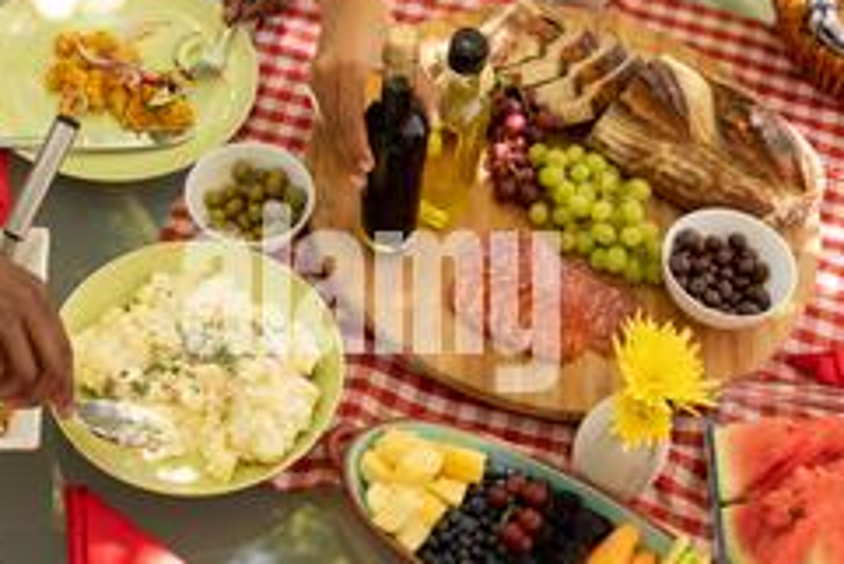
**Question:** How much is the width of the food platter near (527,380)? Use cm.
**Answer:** Approximately 41 cm

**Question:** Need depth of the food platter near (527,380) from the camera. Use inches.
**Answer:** Approximately 65 in

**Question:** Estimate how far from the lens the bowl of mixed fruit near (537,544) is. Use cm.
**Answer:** Approximately 152 cm

